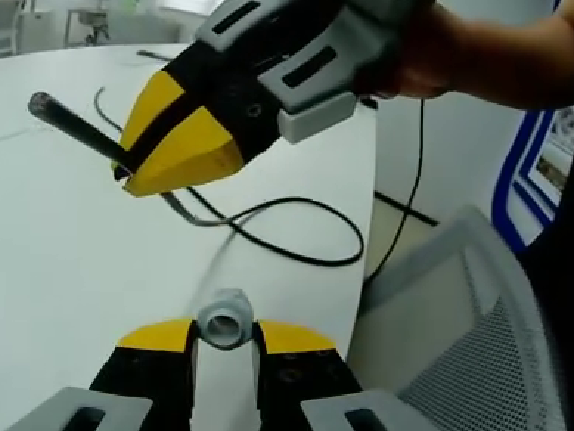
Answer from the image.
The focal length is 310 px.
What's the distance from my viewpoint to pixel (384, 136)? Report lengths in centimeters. 232.5cm
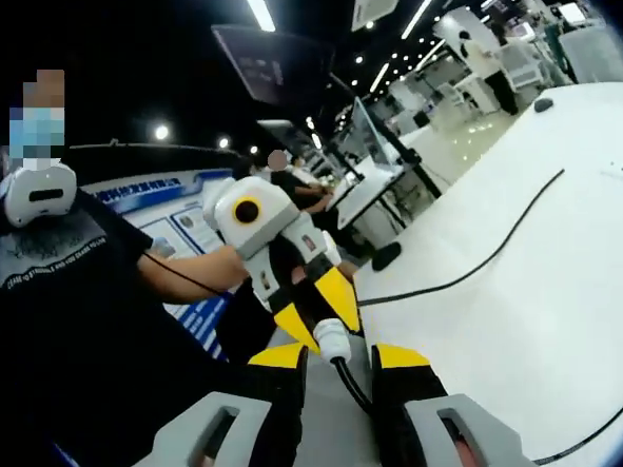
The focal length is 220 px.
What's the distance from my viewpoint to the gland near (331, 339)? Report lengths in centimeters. 12.2cm
